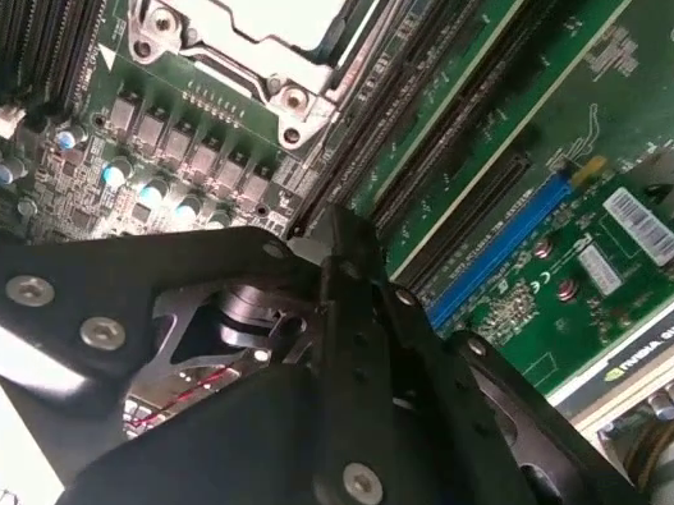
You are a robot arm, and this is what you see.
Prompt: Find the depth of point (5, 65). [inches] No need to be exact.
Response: ~7 inches.

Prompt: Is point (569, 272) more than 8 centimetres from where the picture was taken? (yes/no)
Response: Yes.

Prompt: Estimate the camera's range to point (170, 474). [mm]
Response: ~62 millimetres.

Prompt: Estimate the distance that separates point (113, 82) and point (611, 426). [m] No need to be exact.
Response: ~0.25 metres.

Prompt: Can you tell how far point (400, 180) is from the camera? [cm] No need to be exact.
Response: ~18 centimetres.

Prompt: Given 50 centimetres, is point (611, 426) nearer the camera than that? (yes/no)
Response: Yes.

